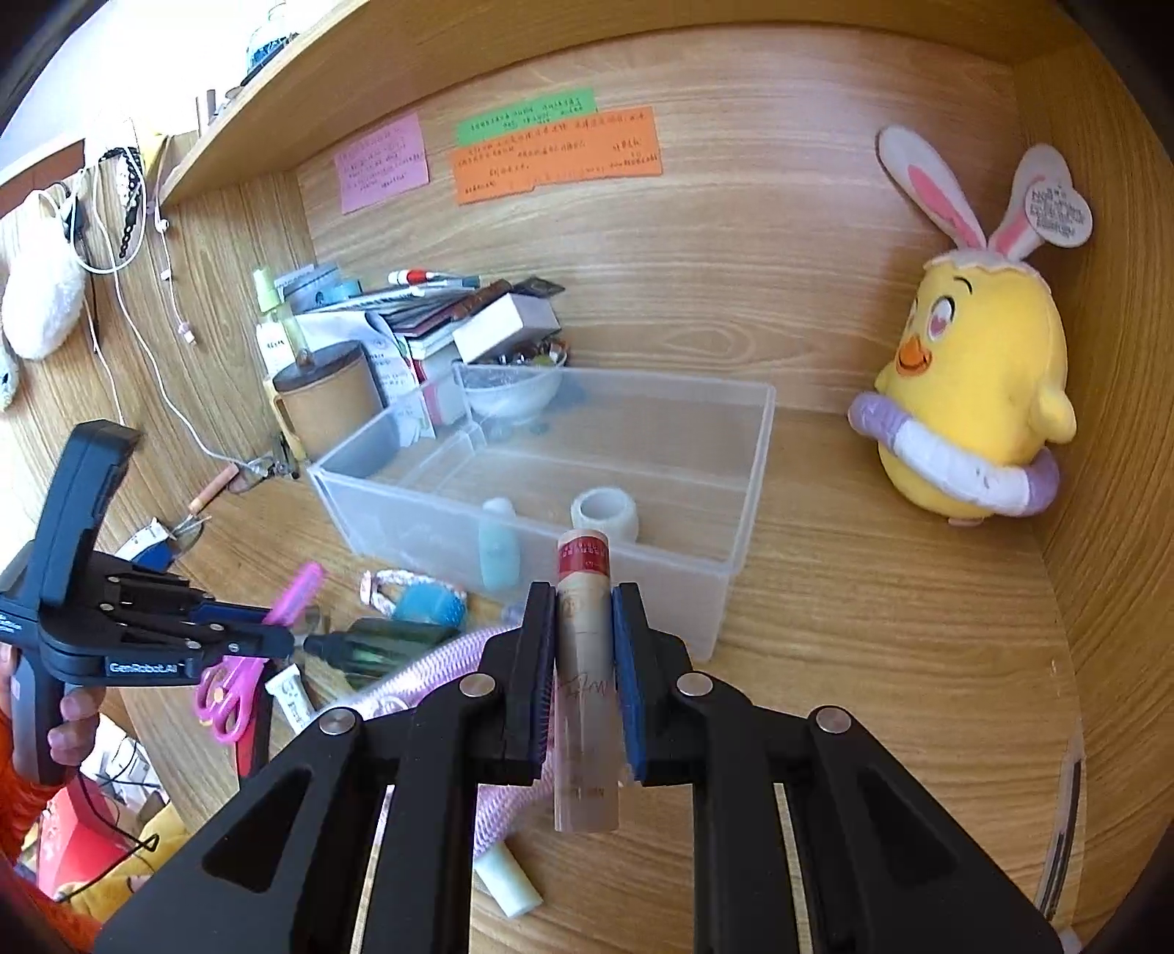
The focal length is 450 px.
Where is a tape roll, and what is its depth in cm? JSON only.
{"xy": [601, 508], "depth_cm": 26.9}
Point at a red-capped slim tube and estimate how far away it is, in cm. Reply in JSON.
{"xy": [585, 704], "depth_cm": 9.9}
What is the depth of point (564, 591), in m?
0.119
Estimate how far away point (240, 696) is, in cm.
18.8
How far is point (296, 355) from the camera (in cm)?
37.4
